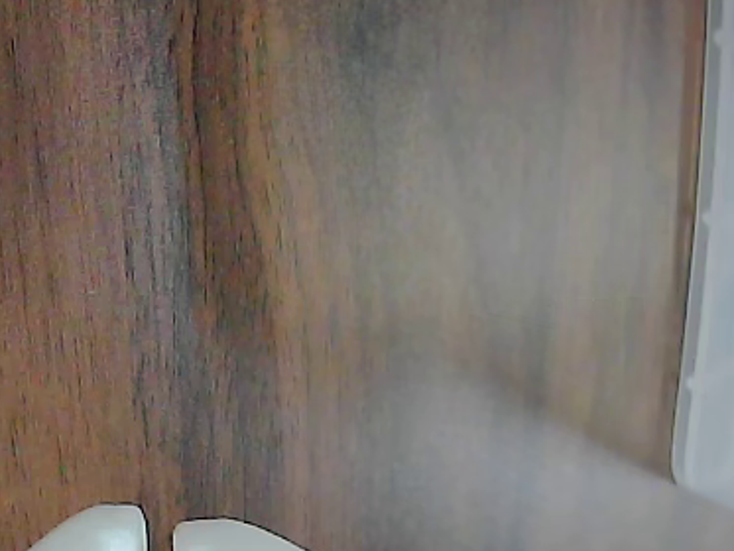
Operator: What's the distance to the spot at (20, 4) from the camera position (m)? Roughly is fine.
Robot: 0.10
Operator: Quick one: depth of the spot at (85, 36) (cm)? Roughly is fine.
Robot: 11
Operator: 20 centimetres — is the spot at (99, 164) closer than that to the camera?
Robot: yep
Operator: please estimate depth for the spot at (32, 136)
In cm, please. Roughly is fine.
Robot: 11
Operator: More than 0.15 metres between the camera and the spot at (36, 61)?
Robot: nope
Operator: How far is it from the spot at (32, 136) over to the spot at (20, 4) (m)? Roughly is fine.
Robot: 0.03
